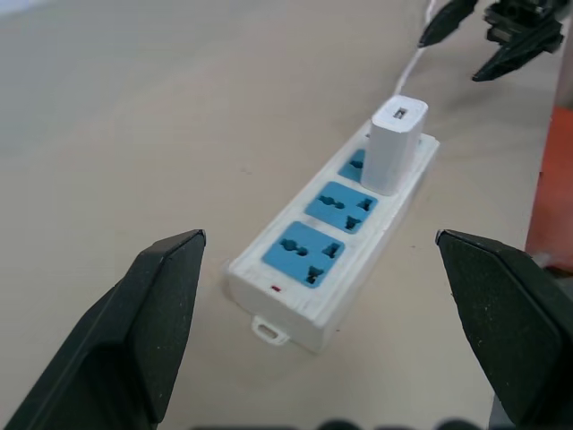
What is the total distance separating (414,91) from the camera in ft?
1.164

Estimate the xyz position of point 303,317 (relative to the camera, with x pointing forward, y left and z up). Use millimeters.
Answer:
(163, -8, -47)

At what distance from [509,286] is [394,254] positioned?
0.539ft

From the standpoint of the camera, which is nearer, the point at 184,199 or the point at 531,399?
the point at 531,399

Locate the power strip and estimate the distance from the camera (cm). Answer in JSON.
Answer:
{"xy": [337, 246], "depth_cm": 19.0}

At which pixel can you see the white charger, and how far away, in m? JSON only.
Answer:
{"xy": [396, 144], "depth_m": 0.189}

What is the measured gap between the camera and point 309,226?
7.82 inches

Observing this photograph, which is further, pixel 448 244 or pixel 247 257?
pixel 247 257

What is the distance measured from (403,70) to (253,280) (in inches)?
12.45

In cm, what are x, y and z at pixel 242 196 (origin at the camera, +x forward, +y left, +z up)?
(26.2, 3.3, 1.4)

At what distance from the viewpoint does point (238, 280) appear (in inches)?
7.14

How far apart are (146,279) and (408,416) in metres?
0.151

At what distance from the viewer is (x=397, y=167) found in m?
0.199

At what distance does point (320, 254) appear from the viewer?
18.4cm

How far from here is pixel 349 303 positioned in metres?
0.198

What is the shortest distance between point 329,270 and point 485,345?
0.332 ft

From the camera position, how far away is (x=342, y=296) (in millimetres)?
171

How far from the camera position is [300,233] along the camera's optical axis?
19.4 cm
